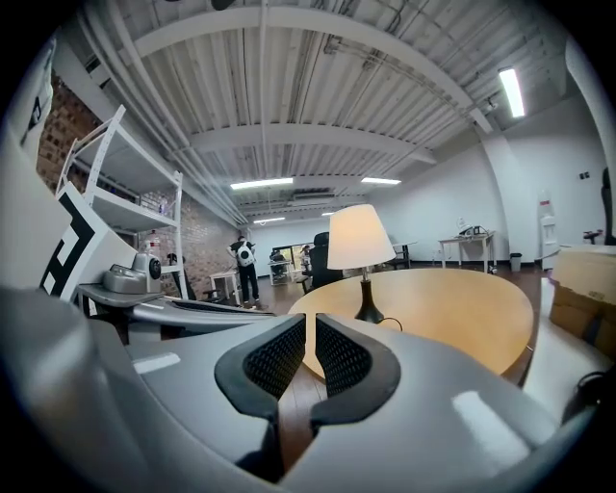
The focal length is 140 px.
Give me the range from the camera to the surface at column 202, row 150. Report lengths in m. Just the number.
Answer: 1.669
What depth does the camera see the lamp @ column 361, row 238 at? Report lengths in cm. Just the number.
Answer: 37.1
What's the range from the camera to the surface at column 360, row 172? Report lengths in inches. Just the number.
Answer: 155.6
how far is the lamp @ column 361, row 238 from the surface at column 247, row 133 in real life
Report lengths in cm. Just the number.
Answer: 238.3
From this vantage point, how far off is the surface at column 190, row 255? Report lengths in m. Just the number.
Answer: 2.133
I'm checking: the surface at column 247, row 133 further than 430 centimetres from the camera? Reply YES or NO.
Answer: NO
